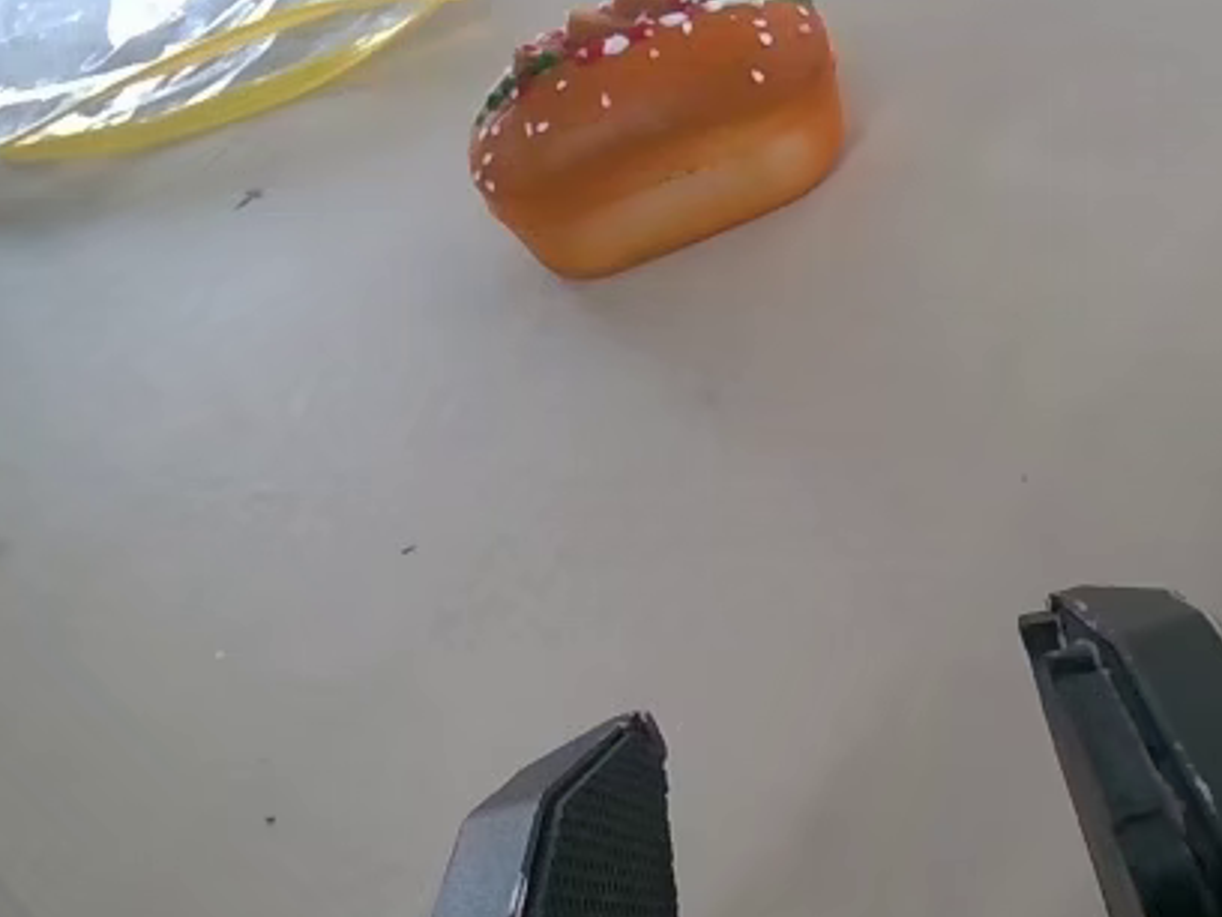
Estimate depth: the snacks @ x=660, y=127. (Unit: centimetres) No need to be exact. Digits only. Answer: 22
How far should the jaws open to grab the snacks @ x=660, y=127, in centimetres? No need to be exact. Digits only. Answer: 5
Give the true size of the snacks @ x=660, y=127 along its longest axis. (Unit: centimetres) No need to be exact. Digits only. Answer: 7
